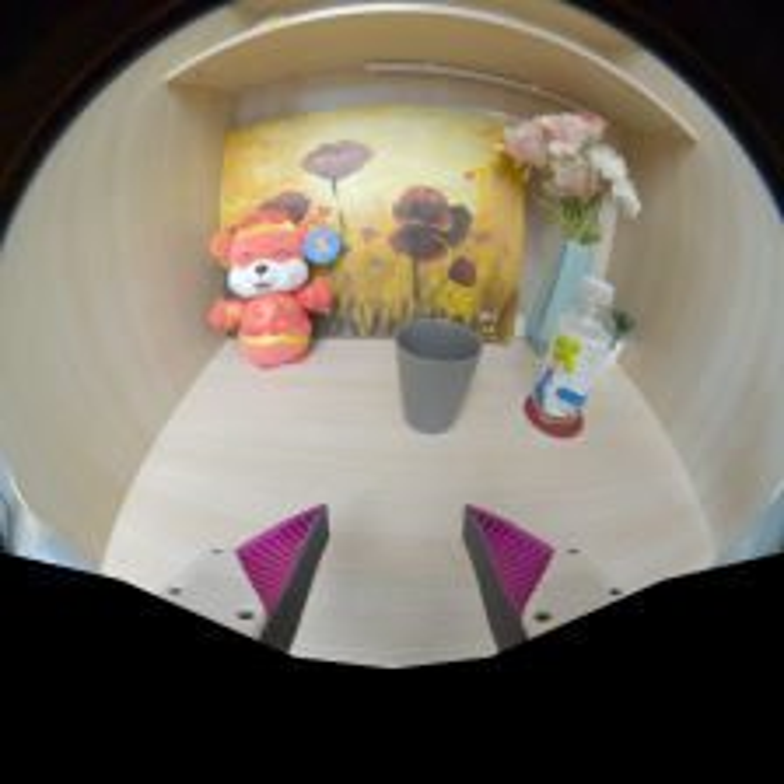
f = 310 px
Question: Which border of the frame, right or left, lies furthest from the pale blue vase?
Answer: Left

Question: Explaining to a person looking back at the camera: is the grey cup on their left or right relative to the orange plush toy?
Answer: Left

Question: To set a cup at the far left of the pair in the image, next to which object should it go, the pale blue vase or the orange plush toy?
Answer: The orange plush toy

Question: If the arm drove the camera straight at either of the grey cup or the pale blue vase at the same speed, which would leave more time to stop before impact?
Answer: The pale blue vase

